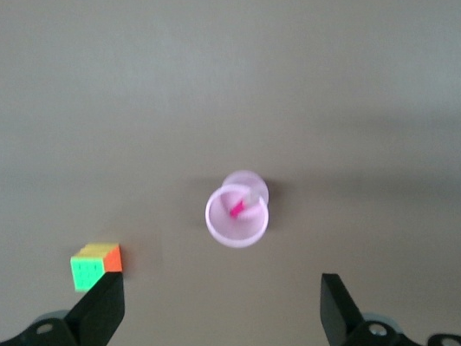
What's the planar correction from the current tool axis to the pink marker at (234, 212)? left 0.2 inches; down 1.9 inches
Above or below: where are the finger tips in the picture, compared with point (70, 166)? below
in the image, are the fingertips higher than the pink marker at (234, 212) no
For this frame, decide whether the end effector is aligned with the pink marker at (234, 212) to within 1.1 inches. no
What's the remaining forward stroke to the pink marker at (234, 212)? 15.8 inches
